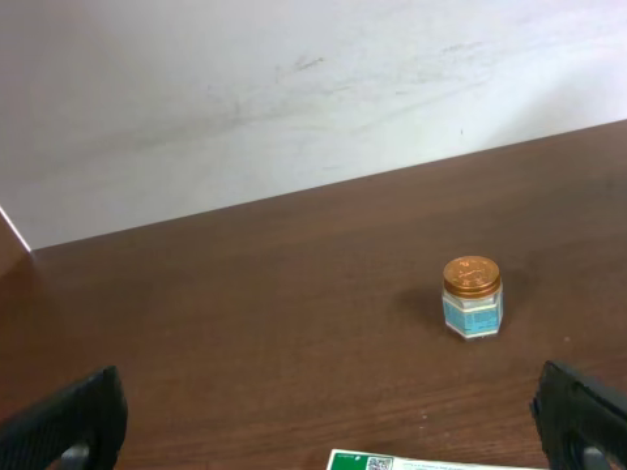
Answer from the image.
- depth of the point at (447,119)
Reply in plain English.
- That's 580 mm.
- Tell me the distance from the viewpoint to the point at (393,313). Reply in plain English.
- It's roughly 360 mm from the lens.
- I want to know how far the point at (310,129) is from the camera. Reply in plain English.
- The depth is 594 mm.
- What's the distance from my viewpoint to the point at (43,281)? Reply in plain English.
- 596 mm.
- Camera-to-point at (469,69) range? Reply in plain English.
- The camera is 546 mm from the point at (469,69).
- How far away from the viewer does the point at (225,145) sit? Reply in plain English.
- The camera is 610 mm from the point at (225,145).
